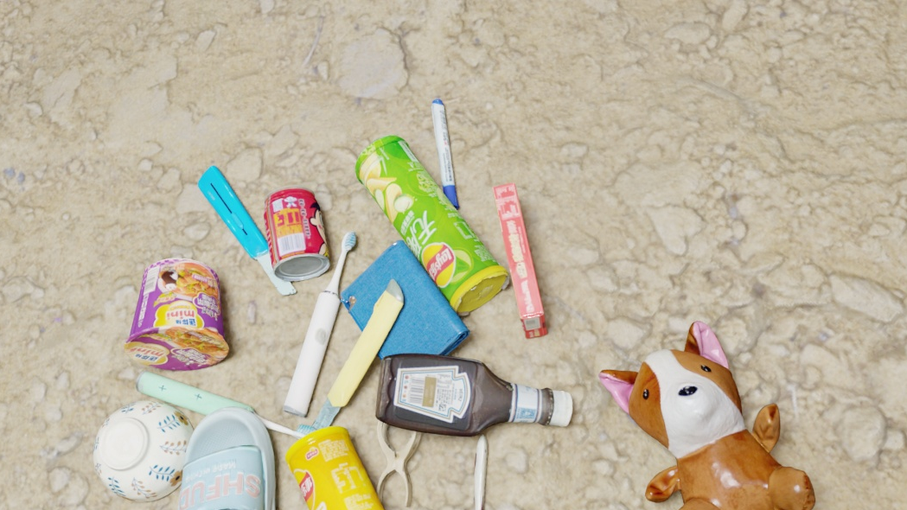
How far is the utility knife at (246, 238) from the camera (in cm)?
95.5
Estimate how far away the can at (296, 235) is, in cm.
91.3
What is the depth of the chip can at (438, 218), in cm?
88.3
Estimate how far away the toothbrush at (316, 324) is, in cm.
89.4
